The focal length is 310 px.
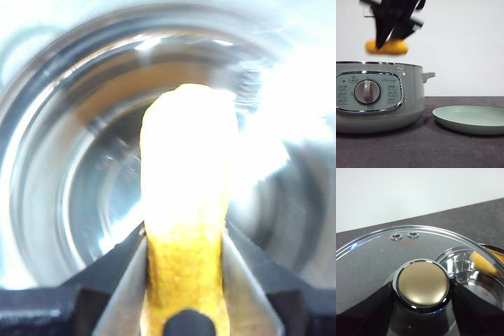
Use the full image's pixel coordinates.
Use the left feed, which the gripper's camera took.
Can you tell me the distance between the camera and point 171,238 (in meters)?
0.112

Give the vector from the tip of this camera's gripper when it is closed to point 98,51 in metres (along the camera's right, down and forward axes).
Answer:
(-0.056, -0.108, 0.094)

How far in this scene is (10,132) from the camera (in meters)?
0.218

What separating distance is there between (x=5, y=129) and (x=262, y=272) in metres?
0.194

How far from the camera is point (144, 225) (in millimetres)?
124

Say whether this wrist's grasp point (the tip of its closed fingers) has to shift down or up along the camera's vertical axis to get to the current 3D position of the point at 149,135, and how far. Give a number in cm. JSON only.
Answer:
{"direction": "up", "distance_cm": 3.7}

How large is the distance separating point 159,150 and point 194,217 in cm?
2.7

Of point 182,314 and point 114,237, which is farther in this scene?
point 114,237

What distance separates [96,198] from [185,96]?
0.592 ft

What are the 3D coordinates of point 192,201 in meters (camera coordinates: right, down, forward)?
(0.009, 0.012, 0.111)

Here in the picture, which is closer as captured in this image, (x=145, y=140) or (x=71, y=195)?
(x=145, y=140)

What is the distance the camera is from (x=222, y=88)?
0.244 m

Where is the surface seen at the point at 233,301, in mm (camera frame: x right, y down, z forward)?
(22, 45, 106)

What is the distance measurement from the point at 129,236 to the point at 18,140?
143mm

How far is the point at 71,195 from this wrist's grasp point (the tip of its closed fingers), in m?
0.154

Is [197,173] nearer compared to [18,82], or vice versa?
[197,173]

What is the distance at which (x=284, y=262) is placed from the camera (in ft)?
0.764

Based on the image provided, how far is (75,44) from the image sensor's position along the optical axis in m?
0.223

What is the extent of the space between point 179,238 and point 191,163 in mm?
27

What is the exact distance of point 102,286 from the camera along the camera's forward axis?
8.4 cm

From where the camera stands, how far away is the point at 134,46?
231mm

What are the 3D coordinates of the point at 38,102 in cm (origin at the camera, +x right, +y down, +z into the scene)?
(-8.9, -4.5, 22.4)

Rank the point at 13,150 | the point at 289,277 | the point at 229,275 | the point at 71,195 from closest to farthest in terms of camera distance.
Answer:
the point at 289,277
the point at 229,275
the point at 13,150
the point at 71,195

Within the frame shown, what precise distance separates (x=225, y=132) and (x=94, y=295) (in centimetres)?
7.1

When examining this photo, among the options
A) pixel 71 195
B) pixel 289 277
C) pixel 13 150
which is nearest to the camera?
pixel 289 277

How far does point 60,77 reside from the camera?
0.227 meters

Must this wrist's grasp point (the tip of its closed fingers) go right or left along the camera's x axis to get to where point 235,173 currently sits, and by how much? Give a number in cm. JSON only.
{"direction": "right", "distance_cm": 4.9}
